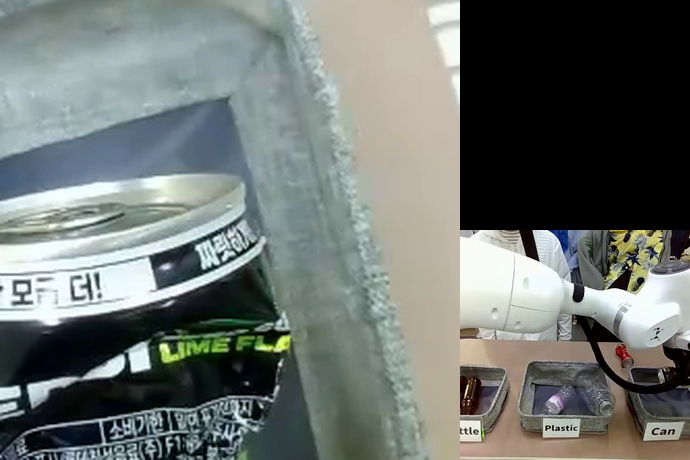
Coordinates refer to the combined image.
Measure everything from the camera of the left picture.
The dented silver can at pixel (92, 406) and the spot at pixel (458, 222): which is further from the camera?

the spot at pixel (458, 222)

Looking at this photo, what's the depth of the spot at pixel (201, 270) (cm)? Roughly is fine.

10 centimeters

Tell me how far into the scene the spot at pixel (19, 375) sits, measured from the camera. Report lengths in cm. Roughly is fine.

9 centimeters

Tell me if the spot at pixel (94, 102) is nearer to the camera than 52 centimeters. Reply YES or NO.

YES

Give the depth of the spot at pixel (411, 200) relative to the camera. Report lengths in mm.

323 millimeters

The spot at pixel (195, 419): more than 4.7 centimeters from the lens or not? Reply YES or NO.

YES

